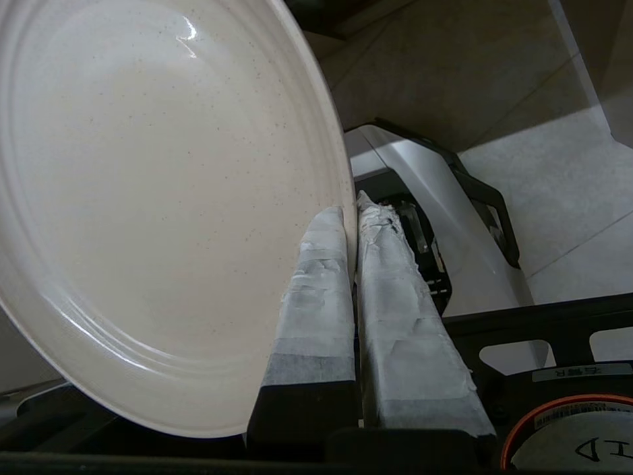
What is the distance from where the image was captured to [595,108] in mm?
845

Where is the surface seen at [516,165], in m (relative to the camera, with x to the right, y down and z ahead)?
(0.445, -0.159, 0.943)

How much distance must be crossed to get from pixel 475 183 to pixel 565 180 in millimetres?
259

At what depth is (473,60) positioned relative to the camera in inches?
34.94

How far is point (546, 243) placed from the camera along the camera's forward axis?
0.98 meters

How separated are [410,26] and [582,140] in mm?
431

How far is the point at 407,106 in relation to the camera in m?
0.97

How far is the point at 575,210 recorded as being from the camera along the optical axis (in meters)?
0.93

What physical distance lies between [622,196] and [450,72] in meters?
0.45

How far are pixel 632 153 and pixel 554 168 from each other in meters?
0.14

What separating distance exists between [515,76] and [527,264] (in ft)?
1.42

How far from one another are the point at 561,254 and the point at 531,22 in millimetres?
506

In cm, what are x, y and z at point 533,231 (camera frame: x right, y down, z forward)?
(50.3, -1.3, 98.1)

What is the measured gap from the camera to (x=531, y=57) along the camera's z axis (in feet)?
2.79

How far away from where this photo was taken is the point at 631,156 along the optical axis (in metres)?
0.86

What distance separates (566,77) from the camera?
0.84m

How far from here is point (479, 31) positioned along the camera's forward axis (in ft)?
2.83

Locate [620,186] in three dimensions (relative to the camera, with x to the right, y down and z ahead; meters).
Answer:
(0.634, -0.107, 0.882)
